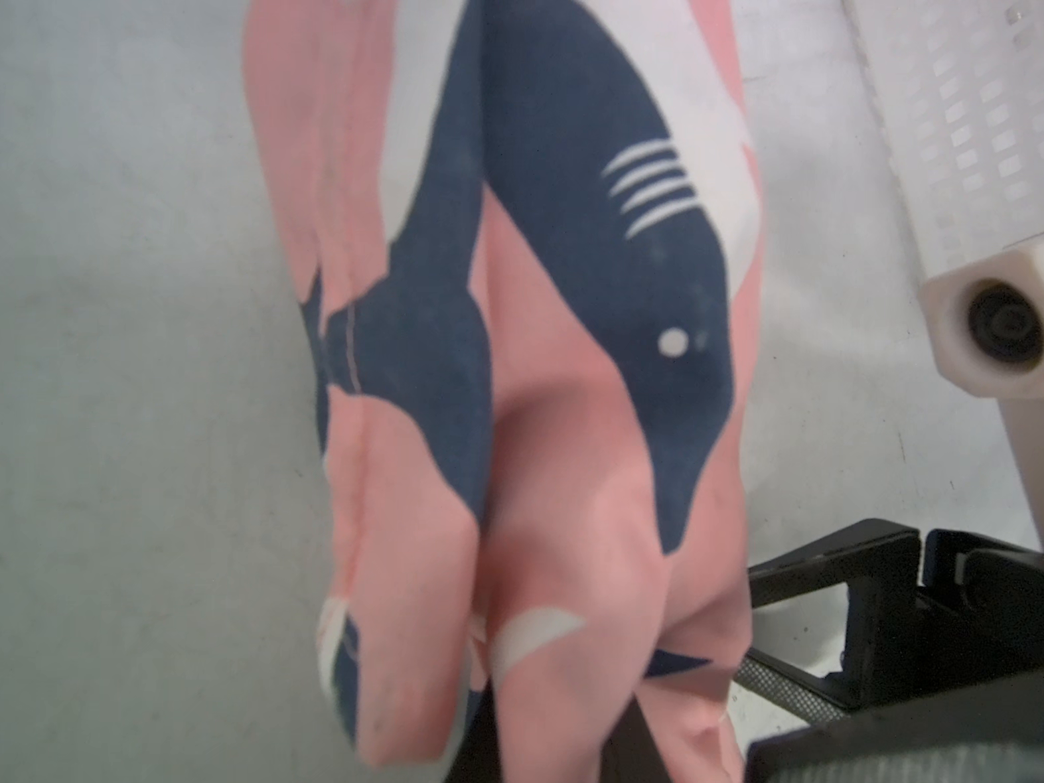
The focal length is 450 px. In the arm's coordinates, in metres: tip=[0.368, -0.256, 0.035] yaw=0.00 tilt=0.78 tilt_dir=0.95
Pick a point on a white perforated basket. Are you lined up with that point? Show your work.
White perforated basket: at (1017, 89)
Where the gripper would land if it went straight down: (498, 625)
Gap right in the image ≈ 0.223 m
Gap up in the image ≈ 0.190 m
Image right, in the arm's axes = (cos(yaw), sin(yaw)) = (cos(0.00), sin(0.00)) = (1.000, 0.000)
Image up, in the arm's axes = (-sin(yaw), cos(yaw)) = (0.000, 1.000)
Move = gap right × image right + gap up × image up = 0.223 × (1.000, 0.000) + 0.190 × (0.000, 1.000) = (0.223, 0.190) m
Target = tip + move = (0.368, -0.256) + (0.223, 0.190) = (0.591, -0.066) m
Distance to move = √(0.223² + 0.190²) = 0.293 m
Lined up (within 0.02 m)? 0.293 ≥ 0.02, so no
